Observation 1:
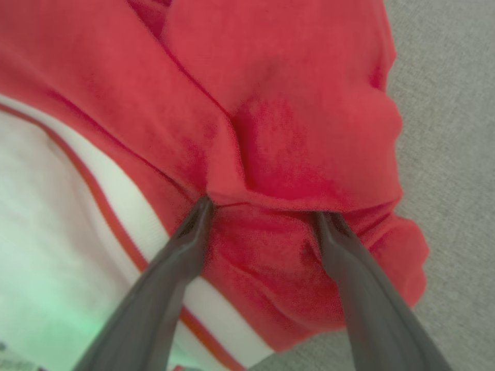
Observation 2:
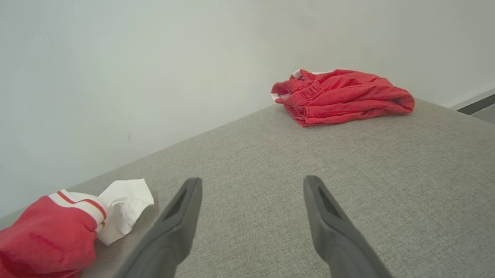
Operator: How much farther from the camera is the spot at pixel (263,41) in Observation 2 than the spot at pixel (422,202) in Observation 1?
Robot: 51 cm
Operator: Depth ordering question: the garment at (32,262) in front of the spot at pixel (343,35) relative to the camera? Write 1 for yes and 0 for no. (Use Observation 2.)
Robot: 1
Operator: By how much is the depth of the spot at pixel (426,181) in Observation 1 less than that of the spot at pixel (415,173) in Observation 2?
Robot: 12 cm
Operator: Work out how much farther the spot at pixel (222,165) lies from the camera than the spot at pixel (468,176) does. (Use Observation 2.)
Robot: 13 cm
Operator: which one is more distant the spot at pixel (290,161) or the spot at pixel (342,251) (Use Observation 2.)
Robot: the spot at pixel (290,161)
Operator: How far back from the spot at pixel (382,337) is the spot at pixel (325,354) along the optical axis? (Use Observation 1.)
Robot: 3 cm
